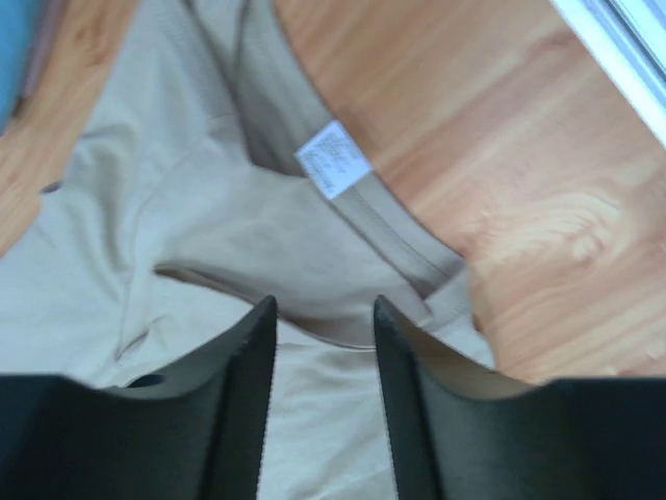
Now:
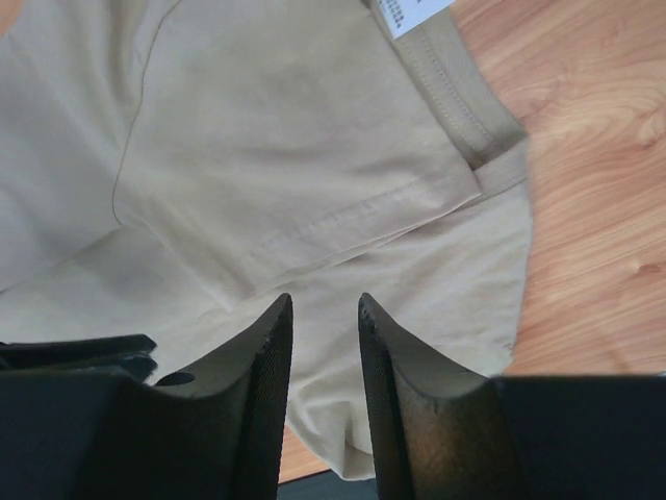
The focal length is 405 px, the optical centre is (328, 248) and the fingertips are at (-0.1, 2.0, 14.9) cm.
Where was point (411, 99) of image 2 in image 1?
[356, 244]
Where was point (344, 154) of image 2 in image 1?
[306, 293]
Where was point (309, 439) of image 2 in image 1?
out of view
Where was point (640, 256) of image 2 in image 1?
[612, 363]
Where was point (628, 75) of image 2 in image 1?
[546, 206]
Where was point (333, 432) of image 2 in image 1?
out of view
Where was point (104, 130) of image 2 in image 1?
[108, 292]
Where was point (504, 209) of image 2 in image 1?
[454, 337]
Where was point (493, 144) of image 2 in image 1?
[438, 274]
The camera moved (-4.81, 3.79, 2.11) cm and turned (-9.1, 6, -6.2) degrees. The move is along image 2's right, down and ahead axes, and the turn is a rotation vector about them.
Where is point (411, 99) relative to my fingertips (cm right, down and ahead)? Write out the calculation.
Same point in image 1: (356, 244)
Lens distortion: small
Corrected for the turn = (356, 244) rotated by (9.1, -6, 6.2) degrees = (317, 180)
Disparity in x = 317 - 411 = -94 px
Pixels from centre = 317 - 328 = -11 px
Depth = (focal length × move right - pixels from centre × move ahead) / disparity = (405 × (-4.81) - (-11) × 2.11) / (-94) = (-1948.05 - (-23.21)) / (-94) = -1924.84 / (-94) = 20.5 cm
Right of the camera = (x - centre x) × depth / focal length = (411 - 328) × 20.5 / 405 = 4.2 cm
Down from the camera = (y - centre y) × depth / focal length = (99 - 248) × 20.5 / 405 = -7.5 cm
From the fingertips = (right, down, depth) - fingertips = (4.2, -7.5, 20.5) - (-0.1, 2.0, 14.9) = (4.3, -9.5, 5.6) cm
Would the fingertips close on that exact spot? no
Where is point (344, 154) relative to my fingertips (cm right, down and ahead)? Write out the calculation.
Same point in image 1: (306, 293)
Lens distortion: small
Corrected for the turn = (306, 293) rotated by (9.1, -6, 6.2) degrees = (262, 224)
Disparity in x = 262 - 344 = -82 px
Pixels from centre = 262 - 328 = -66 px
Depth = (focal length × move right - pixels from centre × move ahead) / disparity = (405 × (-4.81) - (-66) × 2.11) / (-82) = (-1948.05 - (-139.26)) / (-82) = -1808.79 / (-82) = 22.1 cm
Right of the camera = (x - centre x) × depth / focal length = (344 - 328) × 22.1 / 405 = 0.9 cm
Down from the camera = (y - centre y) × depth / focal length = (154 - 248) × 22.1 / 405 = -5.1 cm
From the fingertips = (right, down, depth) - fingertips = (0.9, -5.1, 22.1) - (-0.1, 2.0, 14.9) = (1.0, -7.1, 7.2) cm
Would the fingertips close on that exact spot? no
